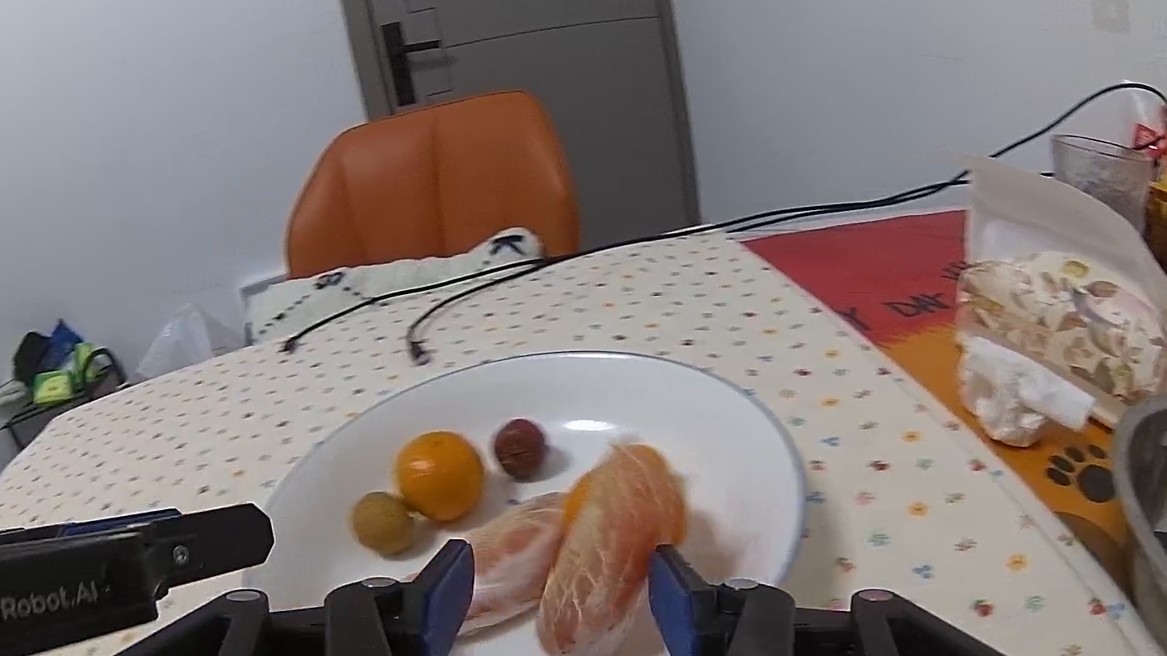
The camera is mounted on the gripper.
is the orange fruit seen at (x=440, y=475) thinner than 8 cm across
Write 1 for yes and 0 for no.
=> 1
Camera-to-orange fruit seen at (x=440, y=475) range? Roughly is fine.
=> 25 cm
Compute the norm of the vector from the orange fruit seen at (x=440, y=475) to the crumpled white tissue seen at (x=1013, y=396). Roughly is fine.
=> 26 cm
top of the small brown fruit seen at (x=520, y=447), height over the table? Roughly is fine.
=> 3 cm
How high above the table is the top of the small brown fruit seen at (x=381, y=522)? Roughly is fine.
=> 3 cm
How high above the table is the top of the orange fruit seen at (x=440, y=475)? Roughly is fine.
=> 4 cm
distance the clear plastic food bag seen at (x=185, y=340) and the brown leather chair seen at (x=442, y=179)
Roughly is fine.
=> 100 cm
